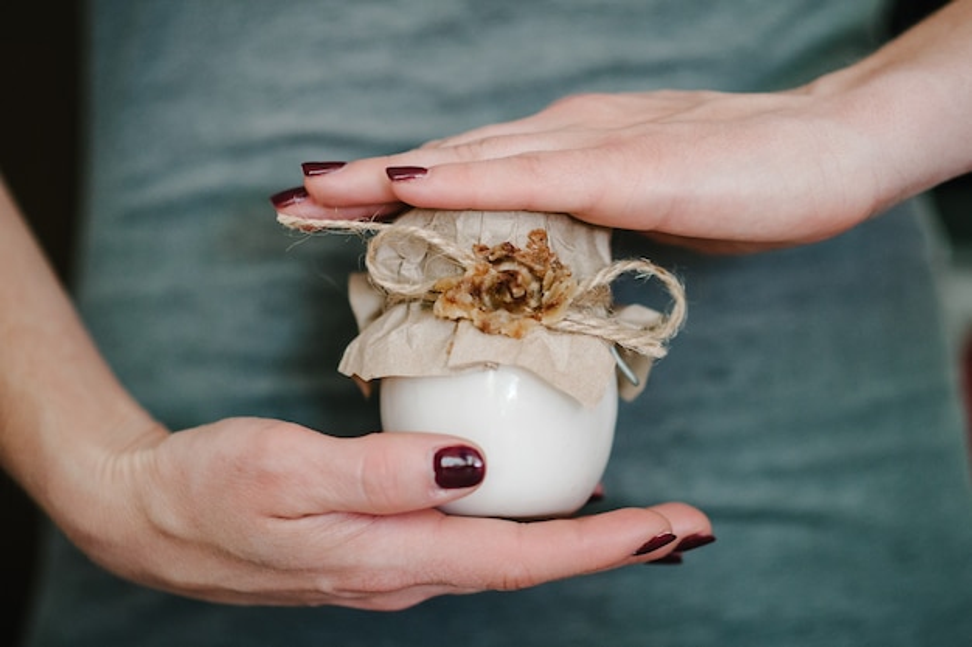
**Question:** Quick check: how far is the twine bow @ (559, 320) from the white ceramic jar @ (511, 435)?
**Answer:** 34mm

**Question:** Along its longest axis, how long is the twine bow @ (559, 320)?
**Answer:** 114mm

